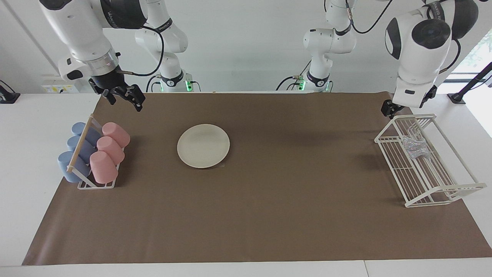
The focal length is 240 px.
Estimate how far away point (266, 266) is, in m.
0.776
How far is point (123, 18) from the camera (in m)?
0.536
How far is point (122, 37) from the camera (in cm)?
161.9
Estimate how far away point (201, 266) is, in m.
0.774
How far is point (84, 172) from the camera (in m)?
0.872
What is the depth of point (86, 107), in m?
1.162
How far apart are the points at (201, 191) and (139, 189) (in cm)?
24.5
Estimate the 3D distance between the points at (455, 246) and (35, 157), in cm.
166.0
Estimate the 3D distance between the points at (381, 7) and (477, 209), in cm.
130.1
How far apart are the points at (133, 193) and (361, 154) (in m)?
0.961
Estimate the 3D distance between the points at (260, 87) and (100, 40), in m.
1.603
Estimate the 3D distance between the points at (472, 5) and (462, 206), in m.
0.753
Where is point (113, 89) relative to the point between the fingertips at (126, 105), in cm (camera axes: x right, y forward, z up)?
0.4, -8.0, 3.3
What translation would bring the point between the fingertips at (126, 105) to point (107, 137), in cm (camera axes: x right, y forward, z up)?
-13.9, 13.7, -10.1
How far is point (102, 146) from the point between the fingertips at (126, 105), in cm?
22.6
